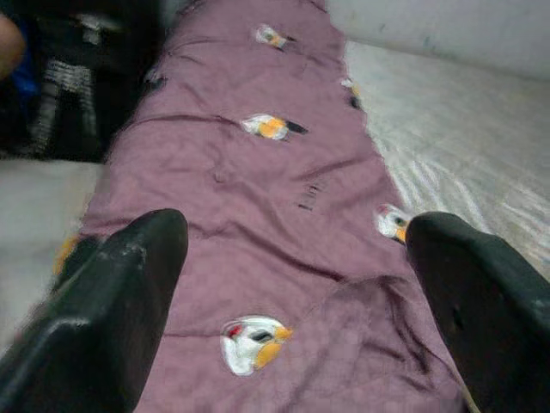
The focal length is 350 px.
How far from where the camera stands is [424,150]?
0.789 metres

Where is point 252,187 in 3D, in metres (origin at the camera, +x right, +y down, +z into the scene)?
(-0.039, -0.031, 0.526)

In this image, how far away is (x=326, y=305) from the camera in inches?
14.77

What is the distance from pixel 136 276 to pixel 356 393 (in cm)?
31.7

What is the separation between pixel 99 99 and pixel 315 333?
2.980 ft

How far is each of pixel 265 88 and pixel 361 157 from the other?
28.7 centimetres

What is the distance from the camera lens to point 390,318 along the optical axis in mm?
382

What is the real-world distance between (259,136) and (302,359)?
421mm

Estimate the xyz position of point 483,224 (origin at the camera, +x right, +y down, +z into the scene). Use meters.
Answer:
(0.371, 0.031, 0.630)

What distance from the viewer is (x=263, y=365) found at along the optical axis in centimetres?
32.3

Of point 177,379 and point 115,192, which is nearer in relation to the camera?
point 177,379

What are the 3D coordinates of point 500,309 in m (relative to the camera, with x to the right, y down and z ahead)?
(0.039, 0.018, 0.062)

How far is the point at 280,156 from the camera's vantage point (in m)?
0.610

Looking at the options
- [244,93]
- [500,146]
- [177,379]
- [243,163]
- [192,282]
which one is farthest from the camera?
[500,146]

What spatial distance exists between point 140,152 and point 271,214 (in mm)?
237

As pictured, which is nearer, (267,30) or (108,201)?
(108,201)

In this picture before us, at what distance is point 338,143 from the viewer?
2.232 feet

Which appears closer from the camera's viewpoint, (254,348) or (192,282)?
(254,348)

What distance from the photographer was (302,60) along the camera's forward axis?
942 millimetres

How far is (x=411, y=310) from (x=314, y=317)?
0.112 metres

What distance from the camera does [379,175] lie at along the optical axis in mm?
627

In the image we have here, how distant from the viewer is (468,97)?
1087mm

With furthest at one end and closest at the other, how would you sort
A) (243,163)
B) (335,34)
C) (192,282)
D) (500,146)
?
(335,34)
(500,146)
(243,163)
(192,282)
